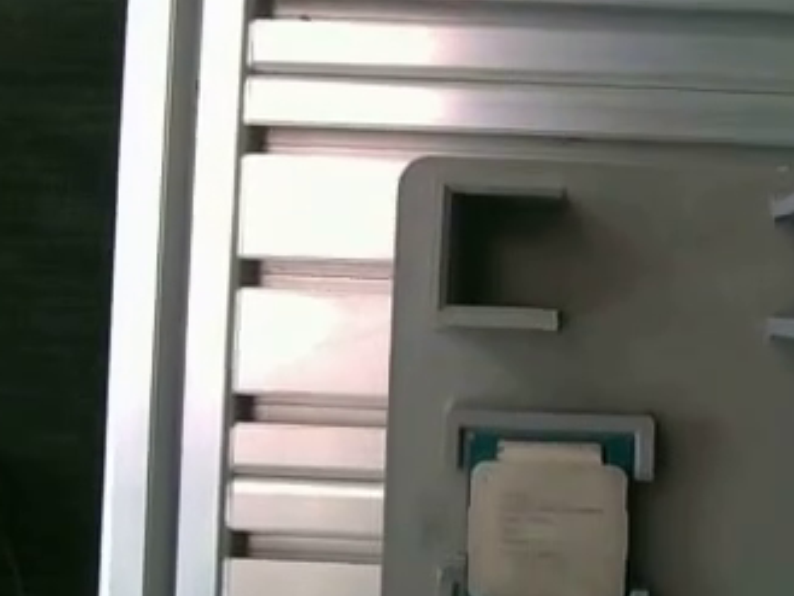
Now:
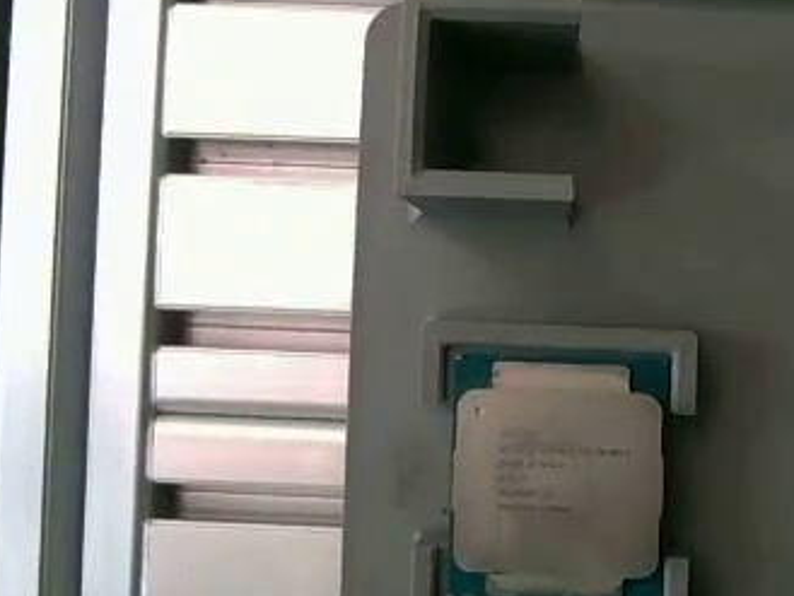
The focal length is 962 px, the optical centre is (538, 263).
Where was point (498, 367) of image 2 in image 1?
[502, 445]
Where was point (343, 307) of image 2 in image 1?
[382, 394]
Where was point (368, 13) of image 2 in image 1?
[400, 161]
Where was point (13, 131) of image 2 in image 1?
[121, 254]
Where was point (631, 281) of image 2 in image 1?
[605, 374]
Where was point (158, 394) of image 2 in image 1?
[235, 460]
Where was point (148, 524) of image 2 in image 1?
[226, 562]
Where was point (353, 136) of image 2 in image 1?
[388, 258]
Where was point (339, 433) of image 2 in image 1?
[378, 491]
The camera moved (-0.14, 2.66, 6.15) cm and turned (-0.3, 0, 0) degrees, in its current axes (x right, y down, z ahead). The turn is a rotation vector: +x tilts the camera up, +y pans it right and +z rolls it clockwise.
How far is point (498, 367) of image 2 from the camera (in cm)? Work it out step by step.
Same point in image 1: (502, 445)
Lens distortion: small
Corrected for the turn = (502, 445) rotated by (0.3, 0, 0) degrees = (502, 440)
Parallax in y = 440 - 367 = 73 px
Pixels from centre = 440 - 263 = 177 px
Depth = (focal length * move down - pixels from centre * move ahead) / parallax = (962 * 2.66 - 177 * 6.15) / 73 = (2558.92 - 1088.55) / 73 = 1470.37 / 73 = 20.1 cm
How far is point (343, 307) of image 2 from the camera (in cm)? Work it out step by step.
Same point in image 1: (382, 394)
Lens distortion: small
Corrected for the turn = (382, 394) rotated by (0.3, 0, 0) degrees = (382, 389)
Parallax in y = 389 - 307 = 82 px
Pixels from centre = 389 - 263 = 126 px
Depth = (focal length * move down - pixels from centre * move ahead) / parallax = (962 * 2.66 - 126 * 6.15) / 82 = (2558.92 - 774.9) / 82 = 1784.02 / 82 = 21.8 cm
